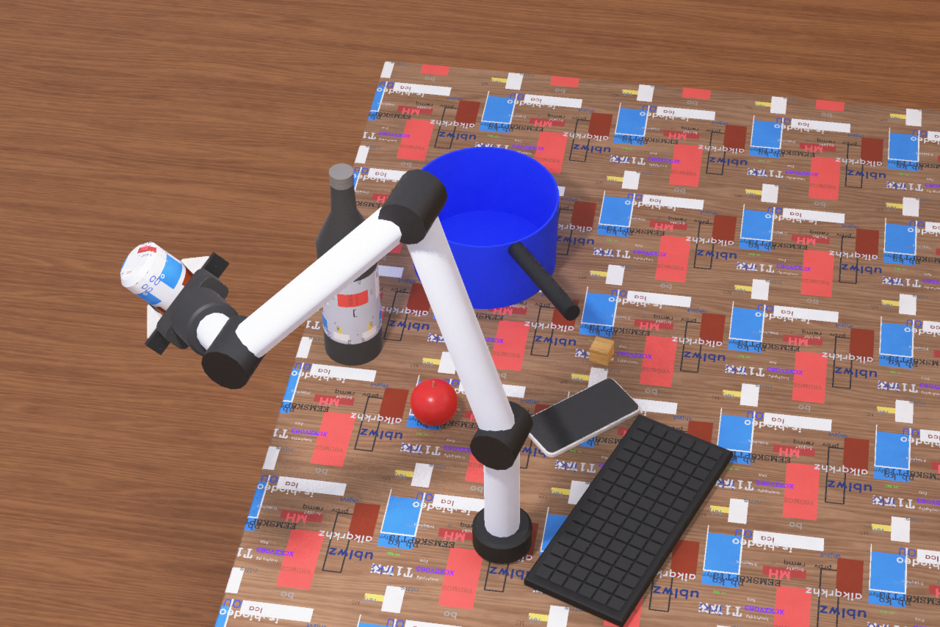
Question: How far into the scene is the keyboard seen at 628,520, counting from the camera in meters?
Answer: about 2.67 meters

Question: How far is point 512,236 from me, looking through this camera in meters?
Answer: about 3.05 meters

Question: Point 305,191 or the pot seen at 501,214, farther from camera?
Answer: point 305,191

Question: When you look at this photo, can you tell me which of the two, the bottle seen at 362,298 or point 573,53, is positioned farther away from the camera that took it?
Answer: point 573,53

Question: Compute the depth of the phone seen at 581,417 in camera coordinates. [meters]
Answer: about 2.80 meters

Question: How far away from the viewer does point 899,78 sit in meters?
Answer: about 4.51 meters

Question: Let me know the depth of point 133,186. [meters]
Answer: about 4.31 meters

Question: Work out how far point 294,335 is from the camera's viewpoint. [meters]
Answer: about 4.02 meters

